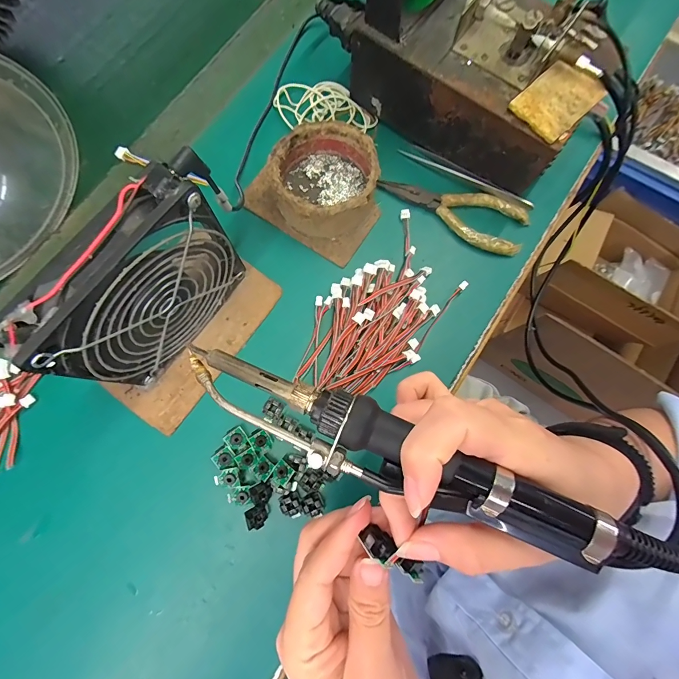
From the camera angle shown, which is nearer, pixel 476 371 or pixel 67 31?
pixel 67 31

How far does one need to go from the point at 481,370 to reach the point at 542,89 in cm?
84.1

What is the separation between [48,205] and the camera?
0.940 feet

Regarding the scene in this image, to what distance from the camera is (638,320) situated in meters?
0.70

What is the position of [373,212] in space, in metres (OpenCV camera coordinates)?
(0.029, -0.110, 0.309)

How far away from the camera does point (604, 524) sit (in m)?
0.13

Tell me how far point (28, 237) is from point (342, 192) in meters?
0.26

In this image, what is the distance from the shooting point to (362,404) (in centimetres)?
14.6

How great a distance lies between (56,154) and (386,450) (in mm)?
313

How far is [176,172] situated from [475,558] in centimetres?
21.6

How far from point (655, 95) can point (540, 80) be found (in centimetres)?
84.5

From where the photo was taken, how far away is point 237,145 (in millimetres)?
321

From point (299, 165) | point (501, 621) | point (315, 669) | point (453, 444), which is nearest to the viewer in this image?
point (453, 444)

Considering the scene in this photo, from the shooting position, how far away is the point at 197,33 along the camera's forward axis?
0.34m

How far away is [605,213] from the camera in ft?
2.40

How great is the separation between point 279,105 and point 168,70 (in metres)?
0.11

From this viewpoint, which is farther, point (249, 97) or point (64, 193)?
point (249, 97)

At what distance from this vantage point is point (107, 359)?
204 mm

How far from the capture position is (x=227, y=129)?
0.32 metres

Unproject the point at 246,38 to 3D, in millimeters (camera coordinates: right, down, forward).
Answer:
(-91, -294, 348)

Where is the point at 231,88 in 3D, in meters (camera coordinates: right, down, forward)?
(-0.100, -0.232, 0.329)

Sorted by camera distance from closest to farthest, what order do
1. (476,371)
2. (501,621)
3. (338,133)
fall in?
(501,621), (338,133), (476,371)
